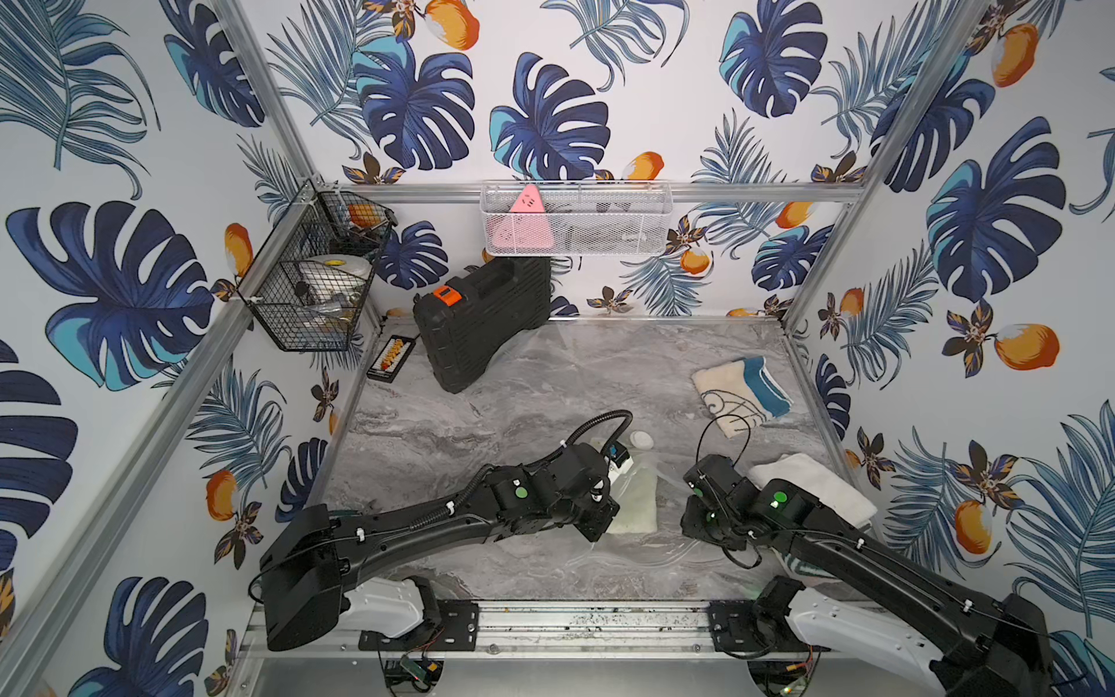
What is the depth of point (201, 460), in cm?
66.5
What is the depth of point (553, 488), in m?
0.576
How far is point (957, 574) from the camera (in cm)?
72.9
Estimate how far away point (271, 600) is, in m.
0.435
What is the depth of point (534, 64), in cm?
77.3
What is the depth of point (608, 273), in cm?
115.6
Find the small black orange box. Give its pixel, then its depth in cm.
(388, 366), 111.1 cm
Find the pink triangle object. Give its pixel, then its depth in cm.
(525, 227), 90.9 cm
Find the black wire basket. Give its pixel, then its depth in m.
(306, 289), 0.857 m
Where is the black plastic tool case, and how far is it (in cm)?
(464, 323), 91.1 cm
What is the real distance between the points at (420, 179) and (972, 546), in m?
1.217
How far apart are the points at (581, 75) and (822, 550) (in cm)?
83.3
